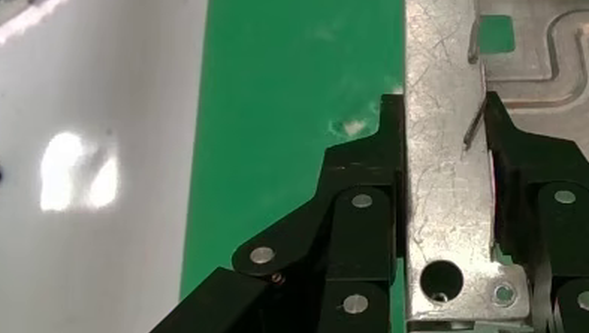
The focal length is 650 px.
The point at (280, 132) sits 28.3 cm from the camera.
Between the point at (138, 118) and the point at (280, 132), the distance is 24.3 cm.
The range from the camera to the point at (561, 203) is 11.1 cm.
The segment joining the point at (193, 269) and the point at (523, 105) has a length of 16.4 cm.
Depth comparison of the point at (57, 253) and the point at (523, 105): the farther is the point at (57, 253).
